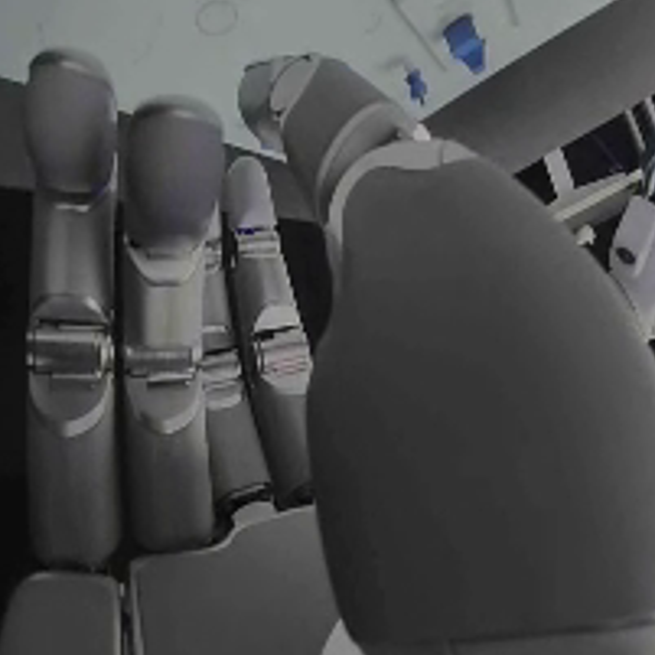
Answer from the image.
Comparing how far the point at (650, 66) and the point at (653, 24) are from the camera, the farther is the point at (650, 66).
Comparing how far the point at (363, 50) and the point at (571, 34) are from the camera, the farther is the point at (571, 34).
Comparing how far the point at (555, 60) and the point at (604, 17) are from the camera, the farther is the point at (555, 60).
